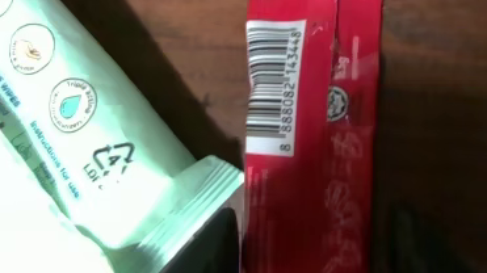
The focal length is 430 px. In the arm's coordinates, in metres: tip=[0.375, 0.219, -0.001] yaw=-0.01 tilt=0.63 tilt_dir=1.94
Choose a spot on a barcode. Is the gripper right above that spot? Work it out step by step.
Barcode: at (276, 37)
Going straight down, the gripper lands at: (305, 243)
Error right in the image ≈ -0.007 m
Error up in the image ≈ 0.048 m
Image right, in the arm's axes = (cos(yaw), sin(yaw)) = (cos(-0.01), sin(-0.01)) = (1.000, -0.010)
Image up, in the arm's axes = (-sin(yaw), cos(yaw)) = (0.010, 1.000)
Move = error right × image right + error up × image up = -0.007 × (1.000, -0.010) + 0.048 × (0.010, 1.000) = (-0.007, 0.048) m
Goal = tip + move = (0.375, 0.219) + (-0.007, 0.048) = (0.368, 0.267) m
Distance to move = √((-0.007)² + 0.048²) = 0.049 m
Lined up (within 0.02 m)? 0.049 ≥ 0.02, so no
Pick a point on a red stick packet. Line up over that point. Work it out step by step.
Red stick packet: at (314, 28)
Going straight down, the gripper lands at: (305, 243)
Error right in the image ≈ 0.002 m
Error up in the image ≈ 0.050 m
Image right, in the arm's axes = (cos(yaw), sin(yaw)) = (cos(-0.01), sin(-0.01)) = (1.000, -0.010)
Image up, in the arm's axes = (-sin(yaw), cos(yaw)) = (0.010, 1.000)
Move = error right × image right + error up × image up = 0.002 × (1.000, -0.010) + 0.050 × (0.010, 1.000) = (0.003, 0.050) m
Goal = tip + move = (0.375, 0.219) + (0.003, 0.050) = (0.378, 0.269) m
Distance to move = √(0.003² + 0.050²) = 0.050 m
Lined up before moving (within 0.02 m)? 0.050 ≥ 0.02, so no
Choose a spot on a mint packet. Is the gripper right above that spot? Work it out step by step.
Mint packet: at (139, 194)
Going straight down, the gripper lands at: (305, 243)
Error right in the image ≈ -0.036 m
Error up in the image ≈ 0.011 m
Image right, in the arm's axes = (cos(yaw), sin(yaw)) = (cos(-0.01), sin(-0.01)) = (1.000, -0.010)
Image up, in the arm's axes = (-sin(yaw), cos(yaw)) = (0.010, 1.000)
Move = error right × image right + error up × image up = -0.036 × (1.000, -0.010) + 0.011 × (0.010, 1.000) = (-0.036, 0.011) m
Goal = tip + move = (0.375, 0.219) + (-0.036, 0.011) = (0.339, 0.230) m
Distance to move = √((-0.036)² + 0.011²) = 0.038 m
Lined up (within 0.02 m)? 0.038 ≥ 0.02, so no
